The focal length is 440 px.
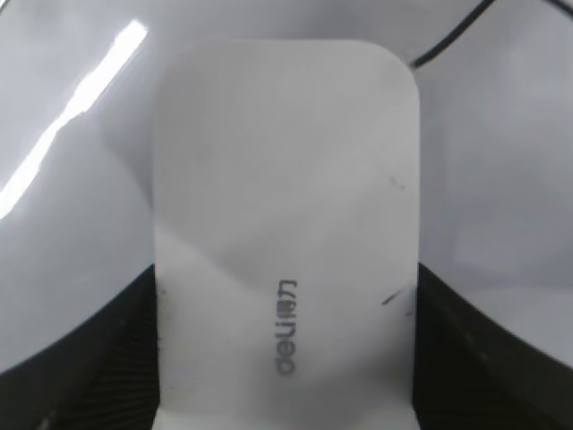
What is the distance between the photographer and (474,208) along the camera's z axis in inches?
5.74

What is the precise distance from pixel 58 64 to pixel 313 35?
88 millimetres

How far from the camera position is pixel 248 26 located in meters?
0.143

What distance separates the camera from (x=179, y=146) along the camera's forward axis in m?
0.097

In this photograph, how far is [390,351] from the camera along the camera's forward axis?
102mm

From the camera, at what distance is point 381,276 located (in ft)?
0.326

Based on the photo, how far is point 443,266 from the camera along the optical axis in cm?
15.0

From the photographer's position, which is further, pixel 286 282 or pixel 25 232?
pixel 25 232

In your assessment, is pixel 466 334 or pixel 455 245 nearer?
pixel 466 334

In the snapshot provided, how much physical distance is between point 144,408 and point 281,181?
5.7cm

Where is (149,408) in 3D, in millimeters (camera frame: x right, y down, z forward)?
(-31, 46, 98)

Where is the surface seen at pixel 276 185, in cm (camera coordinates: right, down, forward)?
(-0.3, -0.3, 9.7)

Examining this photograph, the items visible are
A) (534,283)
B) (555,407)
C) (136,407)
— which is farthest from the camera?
(534,283)

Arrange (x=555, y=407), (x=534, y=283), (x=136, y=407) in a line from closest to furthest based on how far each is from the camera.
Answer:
(x=555, y=407) → (x=136, y=407) → (x=534, y=283)

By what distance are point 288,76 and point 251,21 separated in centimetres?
5.9

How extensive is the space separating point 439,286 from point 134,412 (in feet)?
0.227

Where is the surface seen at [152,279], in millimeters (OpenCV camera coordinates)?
(-32, 19, 102)

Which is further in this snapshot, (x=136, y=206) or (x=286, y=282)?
(x=136, y=206)

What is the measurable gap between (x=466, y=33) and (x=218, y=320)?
0.112 meters

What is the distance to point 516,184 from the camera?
0.470ft

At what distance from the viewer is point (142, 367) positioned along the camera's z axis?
0.305 feet

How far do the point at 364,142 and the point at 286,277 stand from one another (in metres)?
0.035

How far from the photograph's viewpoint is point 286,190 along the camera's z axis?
9.7 cm
